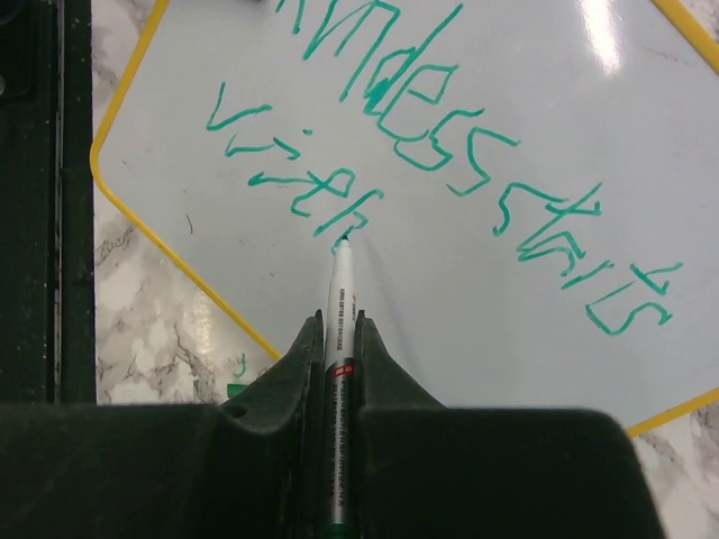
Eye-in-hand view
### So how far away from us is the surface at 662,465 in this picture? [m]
0.335

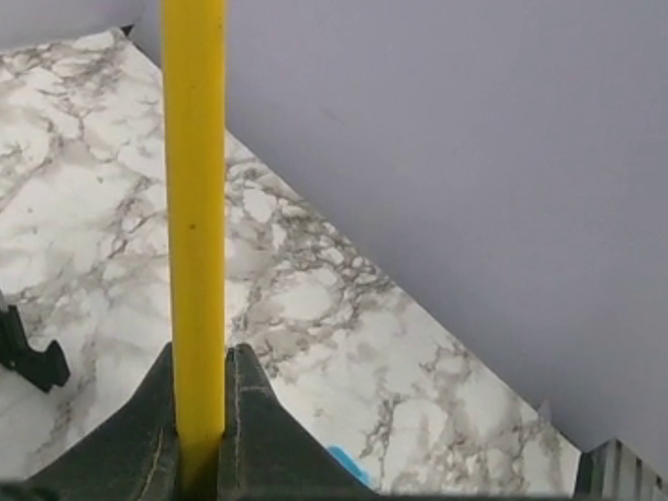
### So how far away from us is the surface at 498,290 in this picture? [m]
0.848

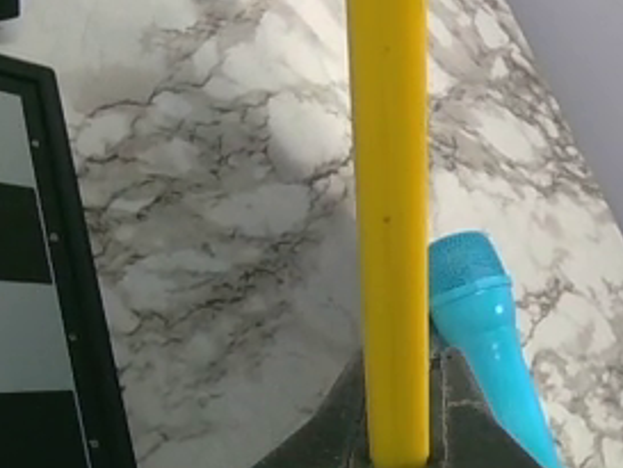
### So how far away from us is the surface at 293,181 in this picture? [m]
0.457

